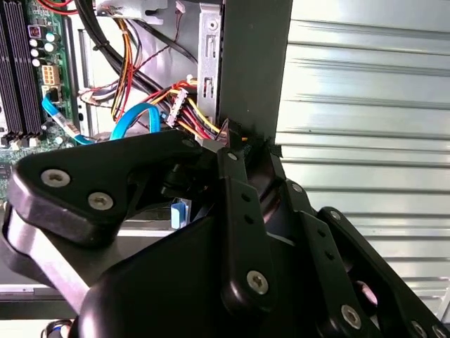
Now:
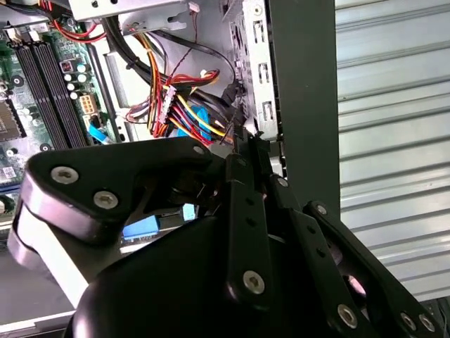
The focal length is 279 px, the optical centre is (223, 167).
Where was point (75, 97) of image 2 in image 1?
[37, 64]
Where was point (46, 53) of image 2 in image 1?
[16, 12]
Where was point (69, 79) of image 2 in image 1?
[34, 44]
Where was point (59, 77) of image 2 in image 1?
[24, 40]
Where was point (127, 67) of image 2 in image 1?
[94, 49]
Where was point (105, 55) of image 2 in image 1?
[79, 30]
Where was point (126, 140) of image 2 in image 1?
[85, 121]
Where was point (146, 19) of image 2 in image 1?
[123, 5]
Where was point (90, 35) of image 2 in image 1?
[67, 7]
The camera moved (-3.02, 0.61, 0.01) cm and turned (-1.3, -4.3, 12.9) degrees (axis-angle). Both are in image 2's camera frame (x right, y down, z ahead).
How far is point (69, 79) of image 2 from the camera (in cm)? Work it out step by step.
Match in image 1: (34, 44)
Lens distortion: small
Corrected for the turn = (34, 44) rotated by (1.3, 4.3, -12.9) degrees = (40, 84)
Shift in x = 40 - 69 = -29 px
Pixels from centre = 40 - 223 = -183 px
Depth = (focal length × move right - pixels from centre × move ahead) / shift = (279 × (-3.02) - (-183) × 0.01) / (-29) = (-842.58 - (-1.83)) / (-29) = -840.75 / (-29) = 29.0 cm
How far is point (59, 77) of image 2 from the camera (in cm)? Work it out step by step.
Match in image 1: (24, 40)
Lens distortion: small
Corrected for the turn = (24, 40) rotated by (1.3, 4.3, -12.9) degrees = (30, 83)
Shift in x = 30 - 59 = -29 px
Pixels from centre = 30 - 223 = -193 px
Depth = (focal length × move right - pixels from centre × move ahead) / shift = (279 × (-3.02) - (-193) × 0.01) / (-29) = (-842.58 - (-1.93)) / (-29) = -840.65 / (-29) = 29.0 cm
